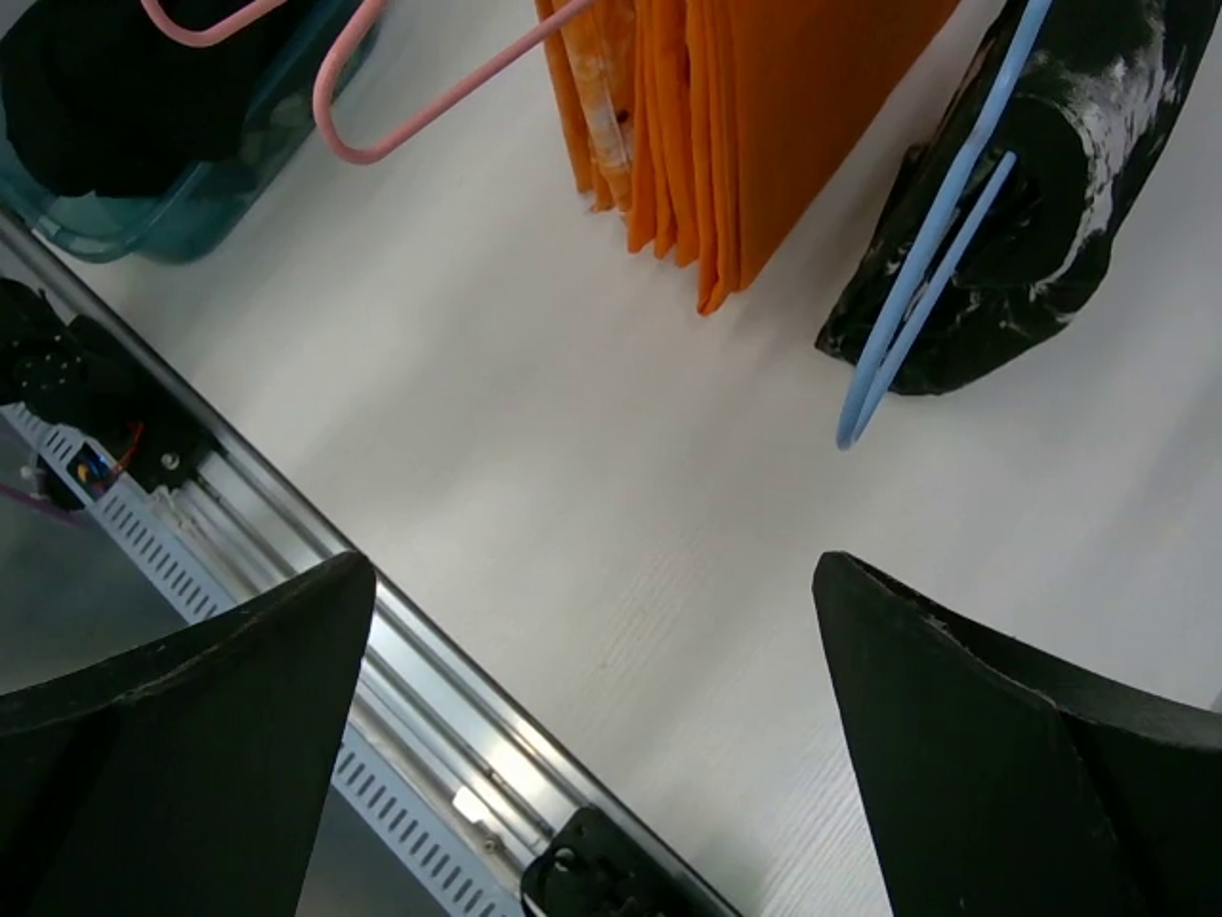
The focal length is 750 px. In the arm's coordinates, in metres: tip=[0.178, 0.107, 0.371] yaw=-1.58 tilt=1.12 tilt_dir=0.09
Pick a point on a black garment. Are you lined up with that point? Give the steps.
Black garment: at (1110, 75)
Going straight down, the gripper lands at: (712, 622)
Gap right in the picture ≈ 0.138 m
Gap up in the picture ≈ 0.143 m
Picture right, in the arm's axes = (cos(yaw), sin(yaw)) = (cos(-1.58), sin(-1.58)) = (-0.009, -1.000)
Picture up, in the arm's axes = (-sin(yaw), cos(yaw)) = (1.000, -0.009)
Move = gap right × picture right + gap up × picture up = 0.138 × (-0.009, -1.000) + 0.143 × (1.000, -0.009) = (0.142, -0.139) m
Goal = tip + move = (0.178, 0.107) + (0.142, -0.139) = (0.320, -0.032) m
Length of the move = √(0.142² + (-0.139)²) = 0.199 m
Lined up (within 0.02 m)? 0.199 ≥ 0.02, so no
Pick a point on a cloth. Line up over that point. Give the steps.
Cloth: at (753, 96)
Going straight down, the gripper lands at: (712, 622)
Gap right in the picture ≈ 0.039 m
Gap up in the picture ≈ 0.217 m
Picture right, in the arm's axes = (cos(yaw), sin(yaw)) = (cos(-1.58), sin(-1.58)) = (-0.009, -1.000)
Picture up, in the arm's axes = (-sin(yaw), cos(yaw)) = (1.000, -0.009)
Move = gap right × picture right + gap up × picture up = 0.039 × (-0.009, -1.000) + 0.217 × (1.000, -0.009) = (0.217, -0.041) m
Goal = tip + move = (0.178, 0.107) + (0.217, -0.041) = (0.395, 0.066) m
Length of the move = √(0.217² + (-0.041)²) = 0.221 m
Lined up to begin with (within 0.02 m)? 0.221 ≥ 0.02, so no
